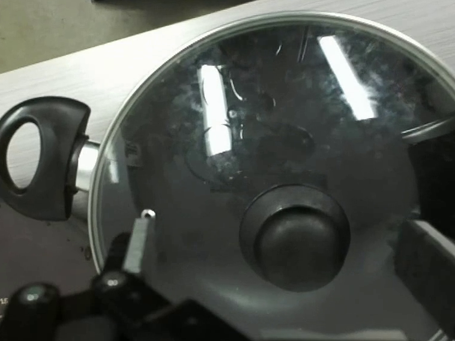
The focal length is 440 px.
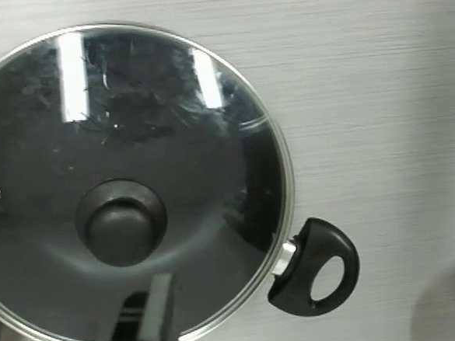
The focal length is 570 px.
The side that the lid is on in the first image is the right.
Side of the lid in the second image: left.
